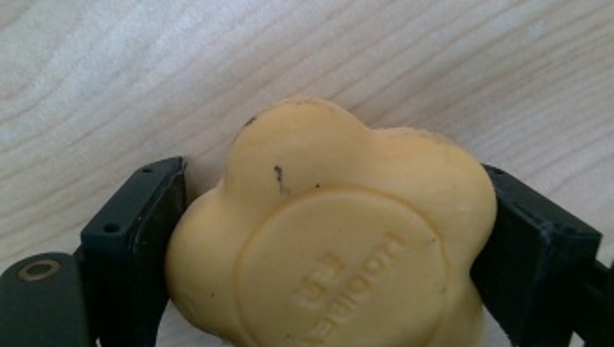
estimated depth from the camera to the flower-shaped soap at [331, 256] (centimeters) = 6.3
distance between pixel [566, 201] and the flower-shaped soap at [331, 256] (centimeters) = 7.9
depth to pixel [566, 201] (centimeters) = 11.0
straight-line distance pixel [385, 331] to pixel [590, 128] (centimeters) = 7.9
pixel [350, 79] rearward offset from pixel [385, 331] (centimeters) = 3.3
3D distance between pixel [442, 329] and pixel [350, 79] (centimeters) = 5.8
